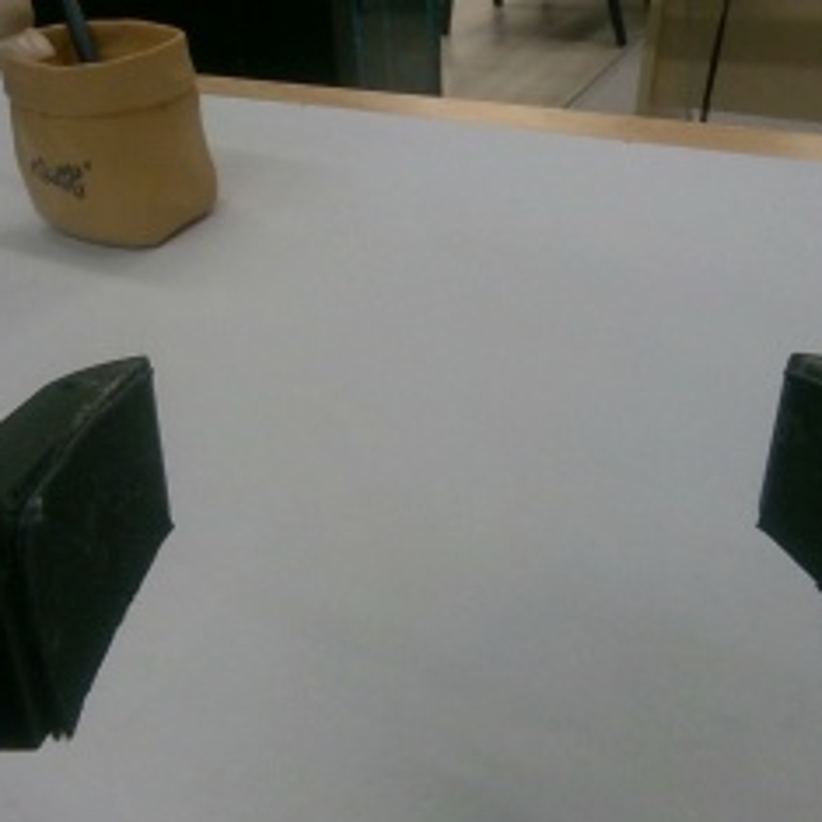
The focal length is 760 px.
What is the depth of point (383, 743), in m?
0.154
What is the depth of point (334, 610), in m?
0.181
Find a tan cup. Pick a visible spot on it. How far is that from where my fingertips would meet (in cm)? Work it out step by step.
Where the fingertips would meet: pixel (471, 463), depth: about 11.2 cm
Tan cup: pixel (106, 113), depth: about 29.5 cm
Forward = object depth - fingertip depth = 29.5 - 11.2 = 18.3 cm
Right of the fingertips: about -12.8 cm
Down from the fingertips: about -12.6 cm
Distance = sqrt(forward^2 + right^2 + down^2) = sqrt(18.3^2 + (-12.8)^2 + (-12.6)^2) = 25.6 cm
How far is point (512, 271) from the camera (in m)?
0.301
